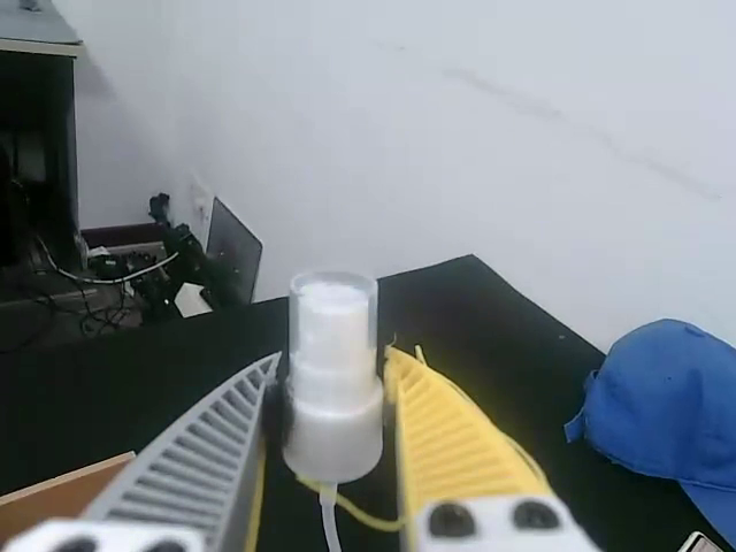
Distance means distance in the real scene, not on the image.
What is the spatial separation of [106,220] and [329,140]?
1.045 meters

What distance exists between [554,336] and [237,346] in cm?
38.6

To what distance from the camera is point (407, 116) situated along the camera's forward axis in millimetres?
831

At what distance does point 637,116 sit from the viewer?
1.848 feet

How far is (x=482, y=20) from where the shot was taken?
69.5 cm

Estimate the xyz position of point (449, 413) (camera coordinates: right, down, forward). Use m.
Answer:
(0.019, 0.029, 0.105)

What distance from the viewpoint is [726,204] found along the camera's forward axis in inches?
20.08

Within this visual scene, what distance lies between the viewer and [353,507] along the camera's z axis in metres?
0.406

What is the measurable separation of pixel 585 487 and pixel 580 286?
261 mm

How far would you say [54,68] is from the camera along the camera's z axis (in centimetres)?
143.5

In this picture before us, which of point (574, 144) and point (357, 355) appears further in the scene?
point (574, 144)

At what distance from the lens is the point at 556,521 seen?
0.075 metres

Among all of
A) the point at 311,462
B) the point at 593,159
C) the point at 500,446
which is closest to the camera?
the point at 500,446

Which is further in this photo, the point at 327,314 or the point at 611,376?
the point at 611,376

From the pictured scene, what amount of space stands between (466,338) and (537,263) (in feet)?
0.543

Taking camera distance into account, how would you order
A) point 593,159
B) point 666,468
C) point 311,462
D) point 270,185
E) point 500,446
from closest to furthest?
point 500,446 < point 311,462 < point 666,468 < point 593,159 < point 270,185

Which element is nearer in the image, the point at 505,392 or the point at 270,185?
the point at 505,392

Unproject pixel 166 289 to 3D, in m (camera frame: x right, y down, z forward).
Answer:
(-0.571, 0.060, 1.602)

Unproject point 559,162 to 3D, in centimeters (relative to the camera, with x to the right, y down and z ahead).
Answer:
(25.3, -13.1, 64.3)

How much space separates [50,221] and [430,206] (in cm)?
143.8

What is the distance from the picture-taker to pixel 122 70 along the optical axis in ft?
4.878

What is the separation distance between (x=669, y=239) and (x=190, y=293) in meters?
1.233

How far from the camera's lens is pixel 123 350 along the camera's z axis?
0.469 meters
